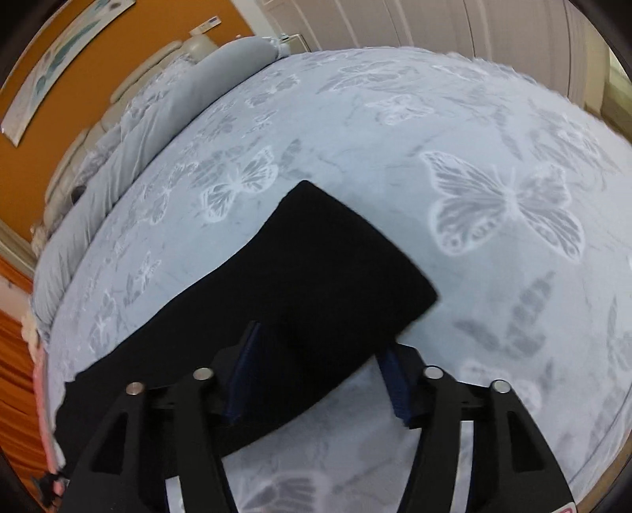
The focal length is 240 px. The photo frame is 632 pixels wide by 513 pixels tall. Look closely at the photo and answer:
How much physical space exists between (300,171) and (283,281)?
0.120 metres

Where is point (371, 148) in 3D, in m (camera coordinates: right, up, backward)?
(0.048, 0.106, -0.200)

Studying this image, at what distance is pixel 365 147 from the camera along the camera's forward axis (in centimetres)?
20.3

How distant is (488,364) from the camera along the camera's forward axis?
98mm

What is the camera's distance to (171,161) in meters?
0.467

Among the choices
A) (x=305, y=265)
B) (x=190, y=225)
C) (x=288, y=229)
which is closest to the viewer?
(x=305, y=265)

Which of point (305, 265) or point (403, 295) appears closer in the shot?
point (403, 295)

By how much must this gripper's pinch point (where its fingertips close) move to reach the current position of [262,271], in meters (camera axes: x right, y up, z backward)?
(-0.041, 0.032, -0.043)

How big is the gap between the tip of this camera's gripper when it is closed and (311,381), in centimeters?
2.8

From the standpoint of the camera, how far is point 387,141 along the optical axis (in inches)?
7.73

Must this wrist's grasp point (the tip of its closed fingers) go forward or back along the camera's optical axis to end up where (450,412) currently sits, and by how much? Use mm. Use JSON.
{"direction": "back", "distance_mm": 74}

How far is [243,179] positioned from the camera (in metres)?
0.261

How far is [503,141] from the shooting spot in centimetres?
14.8

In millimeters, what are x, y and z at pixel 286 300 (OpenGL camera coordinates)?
(-20, -21, -150)

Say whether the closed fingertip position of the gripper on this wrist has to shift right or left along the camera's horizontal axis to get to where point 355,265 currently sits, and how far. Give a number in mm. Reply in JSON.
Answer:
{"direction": "right", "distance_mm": 20}

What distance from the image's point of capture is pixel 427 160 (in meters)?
0.170

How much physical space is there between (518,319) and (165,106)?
0.923 metres

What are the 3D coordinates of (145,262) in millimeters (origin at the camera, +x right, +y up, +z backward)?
(-247, 5, -288)

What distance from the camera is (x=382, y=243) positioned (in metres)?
0.136

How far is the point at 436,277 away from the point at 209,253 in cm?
19.8

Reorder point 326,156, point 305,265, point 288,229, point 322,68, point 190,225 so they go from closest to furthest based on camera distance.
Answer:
point 305,265, point 288,229, point 326,156, point 190,225, point 322,68

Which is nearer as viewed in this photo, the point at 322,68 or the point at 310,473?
the point at 310,473

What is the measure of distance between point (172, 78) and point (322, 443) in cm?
152.5

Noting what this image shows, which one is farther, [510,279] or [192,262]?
[192,262]

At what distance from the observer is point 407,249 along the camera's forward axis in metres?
0.147

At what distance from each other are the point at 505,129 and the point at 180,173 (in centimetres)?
49.5

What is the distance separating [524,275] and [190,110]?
864 mm
